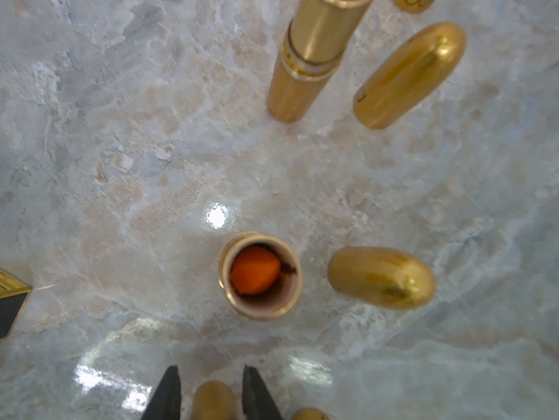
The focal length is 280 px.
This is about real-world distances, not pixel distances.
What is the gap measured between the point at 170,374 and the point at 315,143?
10.0 cm

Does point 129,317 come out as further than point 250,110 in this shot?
No

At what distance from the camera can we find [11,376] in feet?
0.293

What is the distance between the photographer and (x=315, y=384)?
0.115m

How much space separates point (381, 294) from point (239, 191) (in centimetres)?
6.2

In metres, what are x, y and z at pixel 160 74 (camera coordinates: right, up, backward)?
(-0.053, 0.056, -0.116)

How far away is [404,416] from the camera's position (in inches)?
4.75

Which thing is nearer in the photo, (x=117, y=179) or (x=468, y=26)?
(x=117, y=179)

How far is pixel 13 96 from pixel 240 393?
0.505ft

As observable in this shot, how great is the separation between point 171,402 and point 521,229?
14.8 cm

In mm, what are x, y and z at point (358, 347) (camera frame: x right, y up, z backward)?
(30, -52, -120)

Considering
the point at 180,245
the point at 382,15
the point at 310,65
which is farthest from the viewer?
the point at 382,15

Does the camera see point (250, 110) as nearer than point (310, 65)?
No

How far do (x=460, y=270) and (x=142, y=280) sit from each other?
130 millimetres

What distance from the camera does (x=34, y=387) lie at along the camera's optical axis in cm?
9.1

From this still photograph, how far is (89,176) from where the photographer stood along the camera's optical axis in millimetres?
105

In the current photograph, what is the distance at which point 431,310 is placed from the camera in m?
0.128

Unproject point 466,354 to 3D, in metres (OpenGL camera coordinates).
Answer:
(0.072, -0.054, -0.128)

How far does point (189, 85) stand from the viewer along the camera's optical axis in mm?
119

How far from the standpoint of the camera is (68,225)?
10.1cm

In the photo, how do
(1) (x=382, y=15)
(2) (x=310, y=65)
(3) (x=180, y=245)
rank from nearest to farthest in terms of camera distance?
(2) (x=310, y=65) < (3) (x=180, y=245) < (1) (x=382, y=15)

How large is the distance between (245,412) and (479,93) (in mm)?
152

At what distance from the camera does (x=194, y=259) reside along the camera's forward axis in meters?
0.110
